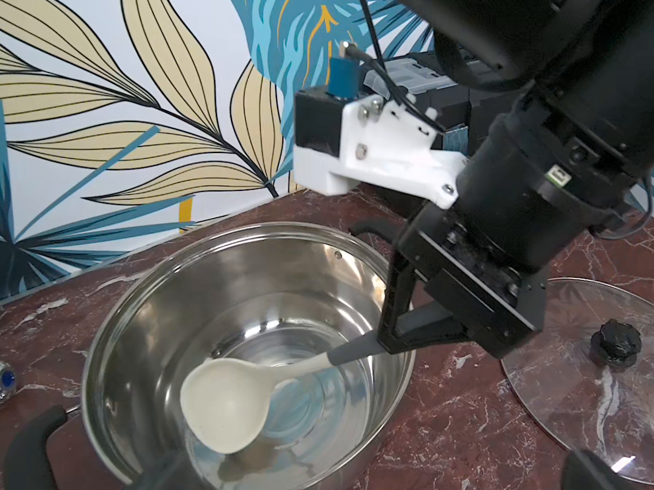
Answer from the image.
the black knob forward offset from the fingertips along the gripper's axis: 259 millimetres
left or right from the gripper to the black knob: Right
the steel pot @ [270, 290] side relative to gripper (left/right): Left
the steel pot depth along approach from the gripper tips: 309 millimetres
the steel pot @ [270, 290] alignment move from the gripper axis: Left by 119 millimetres; down by 152 millimetres
